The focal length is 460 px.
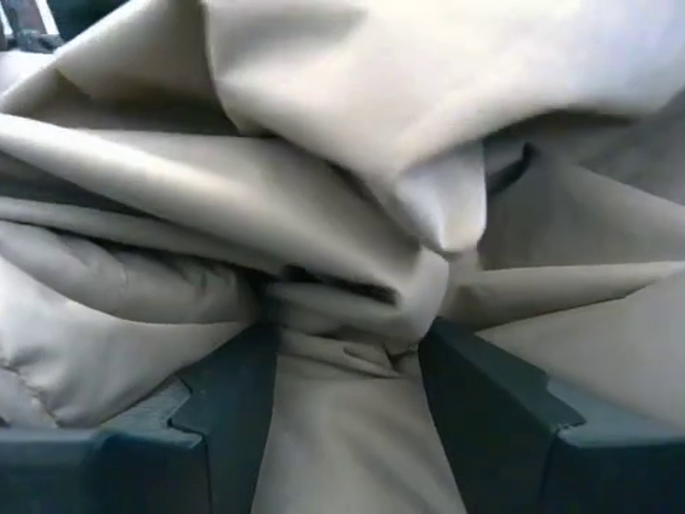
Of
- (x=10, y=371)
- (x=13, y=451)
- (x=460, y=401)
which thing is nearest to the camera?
(x=13, y=451)

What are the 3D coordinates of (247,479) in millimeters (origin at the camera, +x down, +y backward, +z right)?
(38, -78, -16)

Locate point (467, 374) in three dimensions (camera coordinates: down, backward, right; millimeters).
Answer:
(21, -83, 22)

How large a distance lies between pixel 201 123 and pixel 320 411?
0.222 ft

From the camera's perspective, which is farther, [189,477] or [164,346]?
[164,346]

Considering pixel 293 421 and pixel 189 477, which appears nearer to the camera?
pixel 189 477

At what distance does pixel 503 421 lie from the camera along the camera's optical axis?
7.2 cm

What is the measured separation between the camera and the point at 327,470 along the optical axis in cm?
9.9

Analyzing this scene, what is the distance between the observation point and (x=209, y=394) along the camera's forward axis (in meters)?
0.07

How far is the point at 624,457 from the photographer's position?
0.161ft

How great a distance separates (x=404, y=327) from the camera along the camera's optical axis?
0.306 feet

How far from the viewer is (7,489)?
0.03 m

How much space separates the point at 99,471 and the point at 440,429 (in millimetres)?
75

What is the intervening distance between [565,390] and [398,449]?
4.3cm

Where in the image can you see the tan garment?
(340, 331)

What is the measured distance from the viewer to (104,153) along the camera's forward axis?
7.0cm

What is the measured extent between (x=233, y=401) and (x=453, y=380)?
42 millimetres

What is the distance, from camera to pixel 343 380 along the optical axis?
0.11 metres
